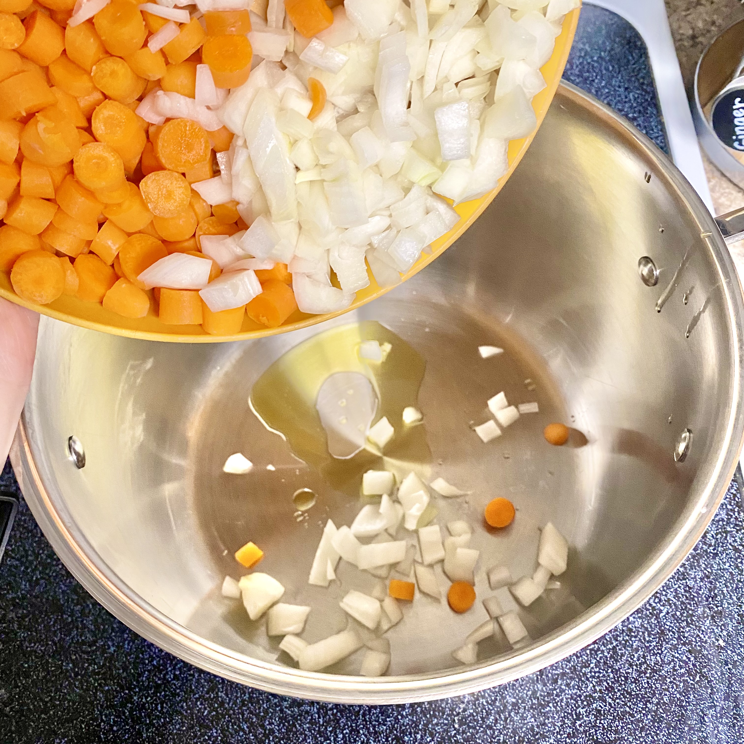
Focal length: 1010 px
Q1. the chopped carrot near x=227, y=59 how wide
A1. 1.8cm

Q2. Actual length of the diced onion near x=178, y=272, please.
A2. 2.6cm

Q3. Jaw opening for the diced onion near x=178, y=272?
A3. 1.3cm

